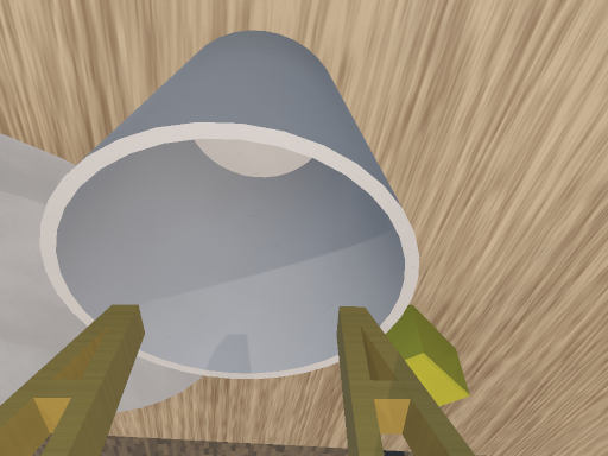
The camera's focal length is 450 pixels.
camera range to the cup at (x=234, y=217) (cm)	15.5
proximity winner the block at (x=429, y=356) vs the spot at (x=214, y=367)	spot at (x=214, y=367)
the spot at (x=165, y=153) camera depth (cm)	14.0
